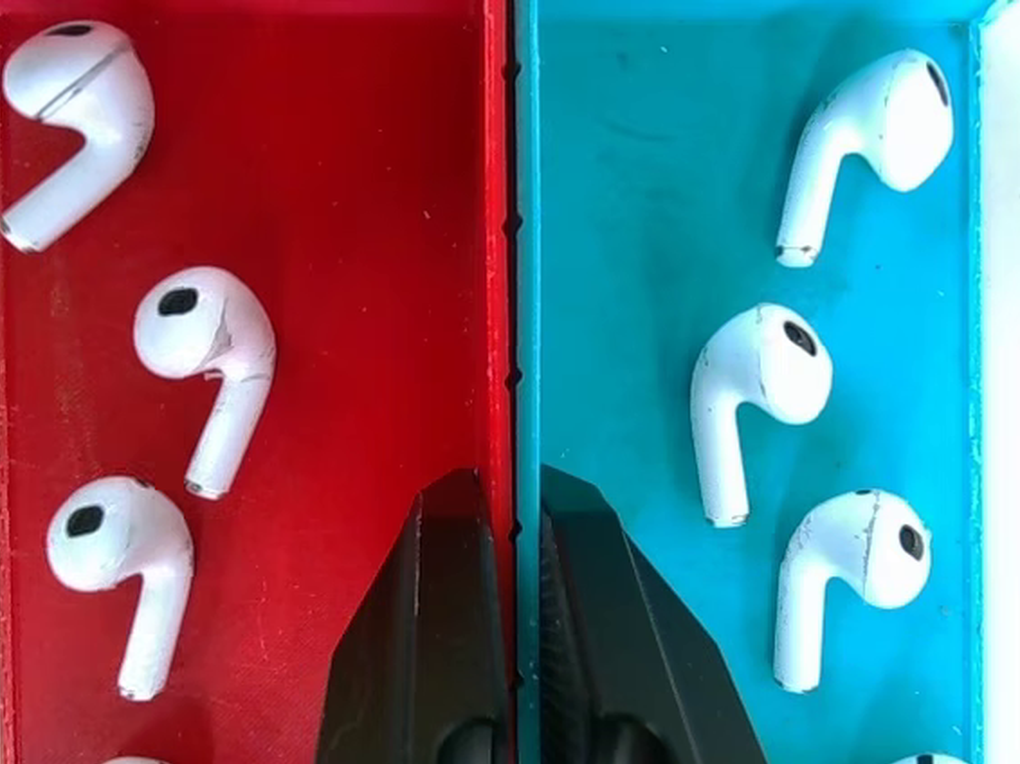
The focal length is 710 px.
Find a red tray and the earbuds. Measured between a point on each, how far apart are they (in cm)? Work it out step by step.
Red tray: pixel (346, 361), depth ≈ 12.6 cm
Earbuds: pixel (206, 366), depth ≈ 11.6 cm
Difference in the image plane ≈ 2.1 cm
Depth difference = 12.6 - 11.6 = 1.0 cm
Total distance = sqrt(difference in the image plane^2 + depth difference^2) = sqrt(2.1^2 + 1.0^2) = 2.3 cm
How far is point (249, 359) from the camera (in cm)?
11.7
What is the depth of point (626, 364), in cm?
12.9
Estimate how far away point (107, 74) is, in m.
0.119
